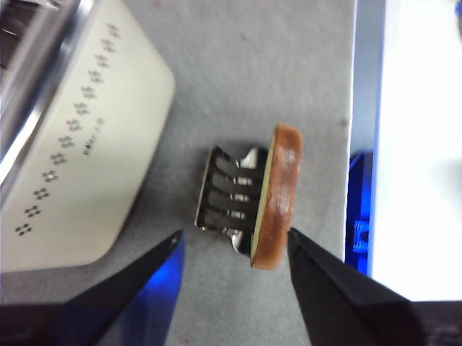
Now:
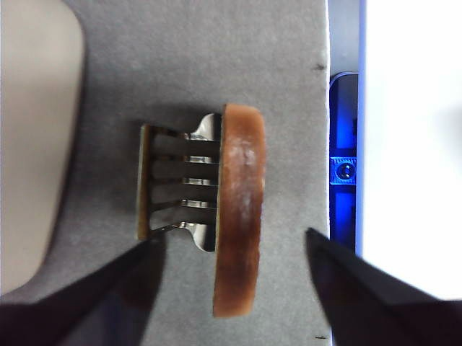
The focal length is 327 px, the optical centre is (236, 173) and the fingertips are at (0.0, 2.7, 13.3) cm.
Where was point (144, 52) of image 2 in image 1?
[213, 101]
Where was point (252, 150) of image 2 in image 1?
[292, 157]
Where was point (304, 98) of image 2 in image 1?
[330, 144]
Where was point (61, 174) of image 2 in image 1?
[140, 181]
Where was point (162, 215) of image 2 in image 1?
[213, 216]
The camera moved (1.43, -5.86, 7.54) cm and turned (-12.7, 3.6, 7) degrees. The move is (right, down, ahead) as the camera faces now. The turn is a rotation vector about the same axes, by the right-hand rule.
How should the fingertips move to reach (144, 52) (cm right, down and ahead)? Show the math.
Same point in image 1: (213, 101)
Lens distortion: small
With the camera's turn undone = (213, 101) rotated by (12.7, -3.6, -7) degrees = (176, 24)
Disparity in x = 176 - 144 = 32 px
Pixels from centre = 176 - 236 = -60 px
Depth = (focal length × move right - pixels from centre × move ahead) / disparity = (327 × 1.43 - (-60) × 7.54) / 32 = (467.61 - (-452.4)) / 32 = 920.01 / 32 = 28.8 cm
Right of the camera = (x - centre x) × depth / focal length = (144 - 236) × 28.8 / 327 = -8.1 cm
Down from the camera = (y - centre y) × depth / focal length = (52 - 173) × 28.8 / 327 = -10.7 cm
From the fingertips = (right, down, depth) - fingertips = (-8.1, -10.7, 28.8) - (0.0, 2.7, 13.3) = (-8.1, -13.4, 15.5) cm
Between the fingers? no
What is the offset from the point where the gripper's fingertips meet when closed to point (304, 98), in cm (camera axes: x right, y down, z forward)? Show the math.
Same point in image 1: (330, 144)
Lens distortion: small
With the camera's turn undone = (330, 144) rotated by (12.7, -3.6, -7) degrees = (303, 59)
Disparity in y = 59 - 98 = -39 px
Pixels from centre = 59 - 173 = -114 px
Depth = (focal length × move down - pixels from centre × move ahead) / disparity = (327 × (-5.86) - (-114) × 7.54) / (-39) = (-1916.22 - (-859.56)) / (-39) = -1056.66 / (-39) = 27.1 cm
Right of the camera = (x - centre x) × depth / focal length = (304 - 236) × 27.1 / 327 = 5.6 cm
Down from the camera = (y - centre y) × depth / focal length = (98 - 173) × 27.1 / 327 = -6.2 cm
From the fingertips = (right, down, depth) - fingertips = (5.6, -6.2, 27.1) - (0.0, 2.7, 13.3) = (5.6, -8.9, 13.8) cm
Between the fingers? no
